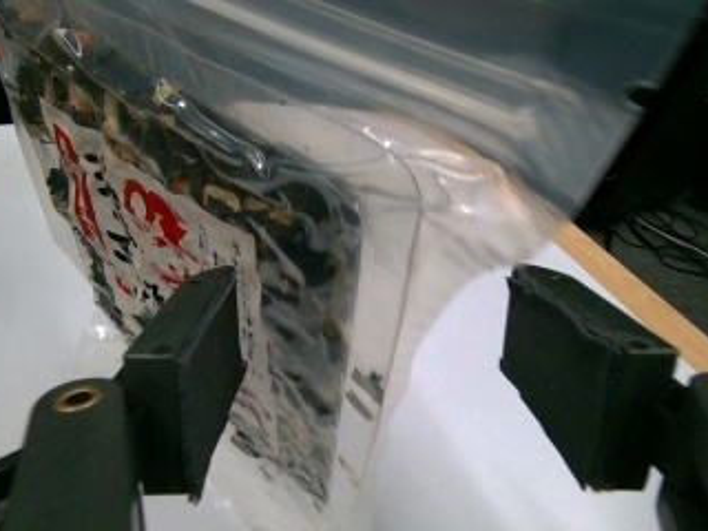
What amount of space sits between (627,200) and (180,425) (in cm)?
185.5

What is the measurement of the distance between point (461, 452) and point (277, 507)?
11.6 cm

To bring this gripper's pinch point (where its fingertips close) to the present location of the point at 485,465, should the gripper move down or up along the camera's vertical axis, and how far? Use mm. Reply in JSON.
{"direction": "down", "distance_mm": 114}

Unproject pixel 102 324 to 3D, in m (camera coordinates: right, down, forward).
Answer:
(-0.170, 0.040, 0.317)

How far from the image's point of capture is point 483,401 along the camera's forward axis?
32.5cm

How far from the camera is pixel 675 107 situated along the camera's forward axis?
1336 millimetres

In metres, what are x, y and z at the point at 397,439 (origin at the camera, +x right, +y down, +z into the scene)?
(0.026, 0.106, 0.294)

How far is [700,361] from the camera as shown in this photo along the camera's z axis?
0.400 m

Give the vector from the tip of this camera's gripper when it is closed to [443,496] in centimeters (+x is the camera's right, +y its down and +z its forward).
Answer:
(4.7, 12.5, 16.2)

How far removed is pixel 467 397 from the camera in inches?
12.83

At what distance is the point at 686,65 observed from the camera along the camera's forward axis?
1265mm

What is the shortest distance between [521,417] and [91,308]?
11.81 inches

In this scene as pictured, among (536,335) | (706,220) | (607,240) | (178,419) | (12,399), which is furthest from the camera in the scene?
(706,220)

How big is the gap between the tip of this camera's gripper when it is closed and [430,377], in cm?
23.5

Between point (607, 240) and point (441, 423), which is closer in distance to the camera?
point (441, 423)

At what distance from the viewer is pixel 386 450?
0.288m

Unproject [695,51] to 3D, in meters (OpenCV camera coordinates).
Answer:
(0.856, -0.536, 1.241)

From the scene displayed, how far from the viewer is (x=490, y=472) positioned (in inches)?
11.40

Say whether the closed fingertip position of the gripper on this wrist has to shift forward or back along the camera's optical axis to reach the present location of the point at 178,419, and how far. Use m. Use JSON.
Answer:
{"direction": "back", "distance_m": 0.046}

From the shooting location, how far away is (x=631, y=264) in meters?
1.618

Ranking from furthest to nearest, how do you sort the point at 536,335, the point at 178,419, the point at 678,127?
the point at 678,127 → the point at 536,335 → the point at 178,419

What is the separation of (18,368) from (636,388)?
329 mm

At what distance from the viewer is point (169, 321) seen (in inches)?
2.93

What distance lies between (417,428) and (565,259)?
24.1cm

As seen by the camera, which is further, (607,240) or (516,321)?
(607,240)

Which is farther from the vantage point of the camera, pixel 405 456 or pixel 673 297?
pixel 673 297

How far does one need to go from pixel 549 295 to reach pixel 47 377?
0.994 ft
